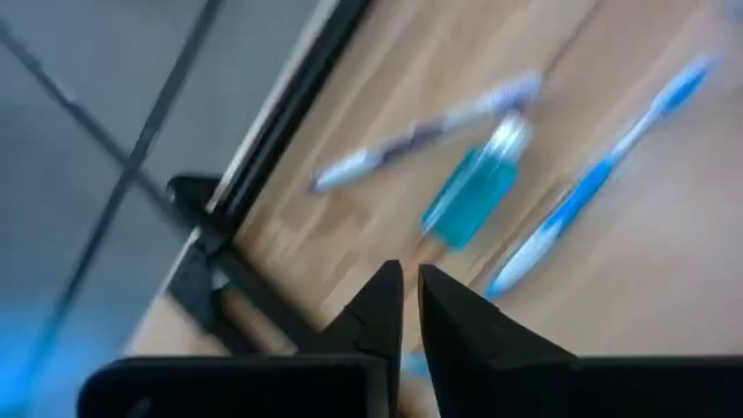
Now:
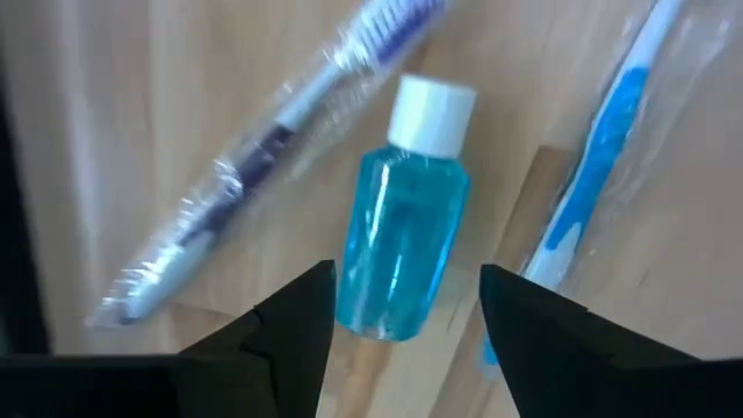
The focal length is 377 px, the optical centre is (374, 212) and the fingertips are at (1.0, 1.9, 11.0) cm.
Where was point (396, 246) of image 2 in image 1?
[468, 195]
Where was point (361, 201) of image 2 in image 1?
[462, 170]
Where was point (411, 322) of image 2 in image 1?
[457, 241]
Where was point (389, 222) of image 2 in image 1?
[471, 181]
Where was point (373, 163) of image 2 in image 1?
[475, 153]
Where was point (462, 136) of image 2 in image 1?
[520, 154]
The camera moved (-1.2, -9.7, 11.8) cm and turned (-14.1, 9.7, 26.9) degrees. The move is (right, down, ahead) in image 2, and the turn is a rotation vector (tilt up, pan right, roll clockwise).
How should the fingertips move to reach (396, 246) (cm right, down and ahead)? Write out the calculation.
In image 1: (468, 195)
Lens distortion: small
Corrected for the turn = (468, 195) rotated by (14.1, -9.7, -26.9) degrees = (367, 76)
Shift in y = 76 − 246 = -170 px
Pixels from centre = 76 − 212 = -136 px
Depth = (focal length × move down − pixels from centre × move ahead) / shift = (377 × (-9.7) − (-136) × 11.8) / (-170) = (-3656.9 − (-1604.8)) / (-170) = -2052.1 / (-170) = 12.1 cm
Right of the camera = (x − centre x) × depth / focal length = (396 − 374) × 12.1 / 377 = 0.7 cm
Down from the camera = (y − centre y) × depth / focal length = (246 − 212) × 12.1 / 377 = 1.1 cm
Offset = (right, down, depth) − fingertips = (0.7, 1.1, 12.1) − (1.0, 1.9, 11.0) = (-0.3, -0.8, 1.1) cm
Would the fingertips close on that exact spot? maybe
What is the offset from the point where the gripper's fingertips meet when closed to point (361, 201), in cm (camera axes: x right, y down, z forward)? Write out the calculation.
In image 1: (462, 170)
Lens distortion: small
Corrected for the turn = (462, 170) rotated by (14.1, -9.7, -26.9) degrees = (350, 53)
Shift in y = 53 − 201 = -148 px
Pixels from centre = 53 − 212 = -159 px
Depth = (focal length × move down − pixels from centre × move ahead) / shift = (377 × (-9.7) − (-159) × 11.8) / (-148) = (-3656.9 − (-1876.2)) / (-148) = -1780.7 / (-148) = 12.0 cm
Right of the camera = (x − centre x) × depth / focal length = (361 − 374) × 12.0 / 377 = -0.4 cm
Down from the camera = (y − centre y) × depth / focal length = (201 − 212) × 12.0 / 377 = -0.4 cm
Offset = (right, down, depth) − fingertips = (-0.4, -0.4, 12.0) − (1.0, 1.9, 11.0) = (-1.4, -2.3, 1.0) cm
Would the fingertips close on that exact spot? no
